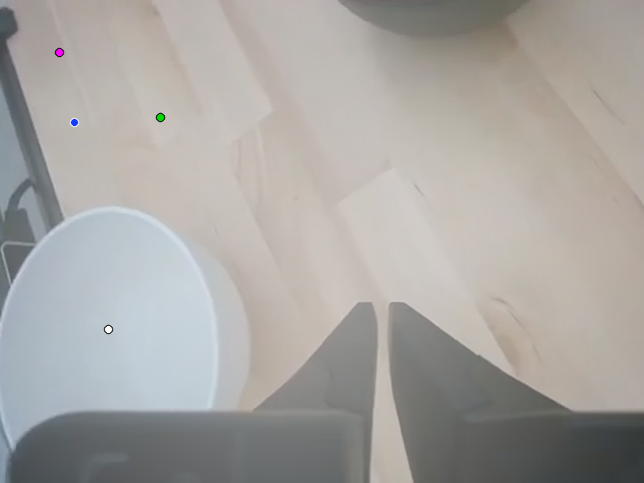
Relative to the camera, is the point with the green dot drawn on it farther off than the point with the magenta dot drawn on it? no
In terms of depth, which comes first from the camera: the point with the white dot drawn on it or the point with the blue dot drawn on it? point with the white dot drawn on it
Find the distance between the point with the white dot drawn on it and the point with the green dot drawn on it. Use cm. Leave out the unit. 15.2
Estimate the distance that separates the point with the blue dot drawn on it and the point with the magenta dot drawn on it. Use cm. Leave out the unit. 7.0
